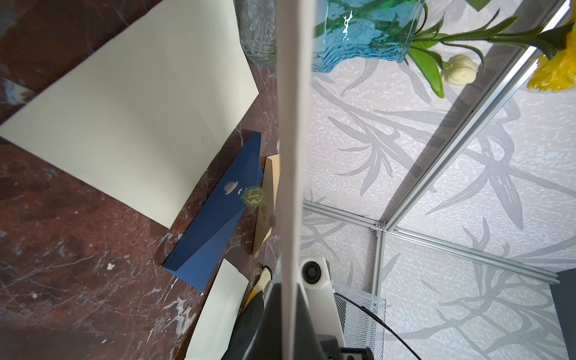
**What's the camera-distance offset of the surface at [516, 303] beyond the surface at [158, 220]?
(1) 50 cm (2) 72 cm (3) 35 cm (4) 104 cm**
(1)

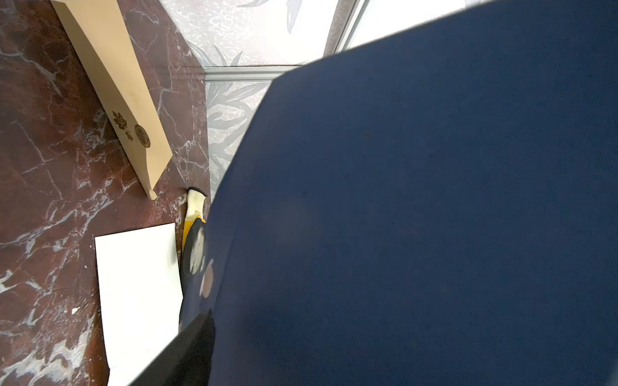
**What's the camera-distance offset of the surface at [133, 67] beyond the surface at [59, 316]?
(1) 22 cm (2) 12 cm**
(2)

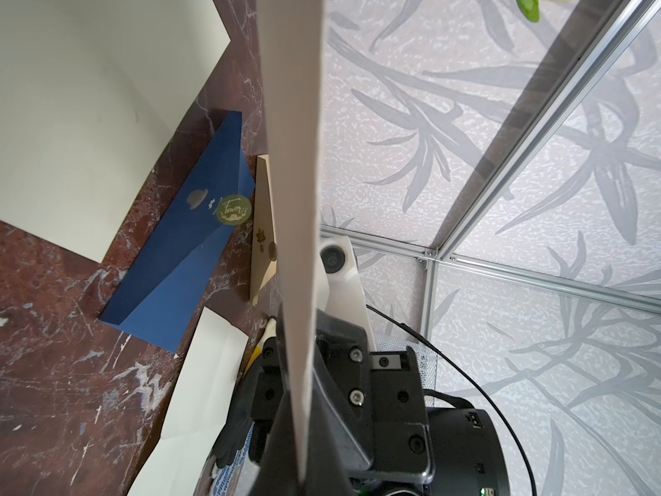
**What's the camera-distance offset of the surface at [98, 311] beyond the surface at [44, 232]?
(1) 3 cm (2) 4 cm (3) 1 cm (4) 2 cm**
(2)

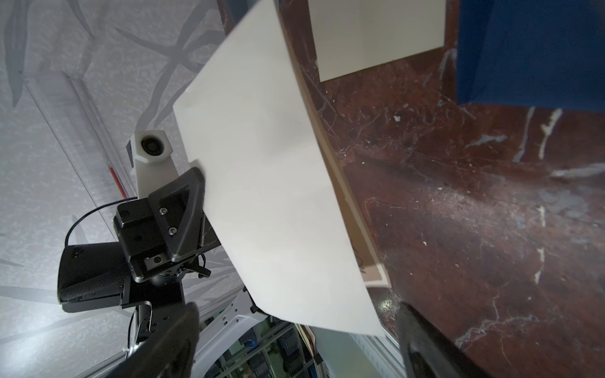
**What's the camera-distance offset of the surface at [101, 314] beyond the surface at [302, 261]?
(1) 48 cm (2) 72 cm (3) 32 cm**
(1)

